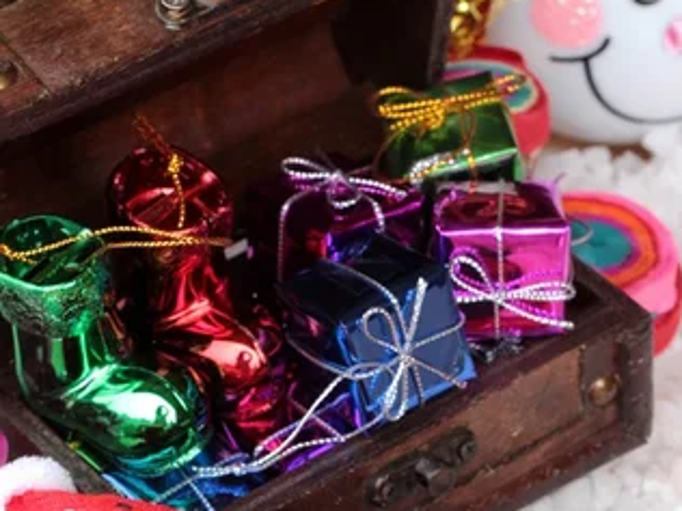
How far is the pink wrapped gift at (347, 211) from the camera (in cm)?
44.1
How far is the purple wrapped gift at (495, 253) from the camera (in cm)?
42.8
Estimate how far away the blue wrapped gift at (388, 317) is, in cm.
41.3
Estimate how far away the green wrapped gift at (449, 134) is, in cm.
44.7
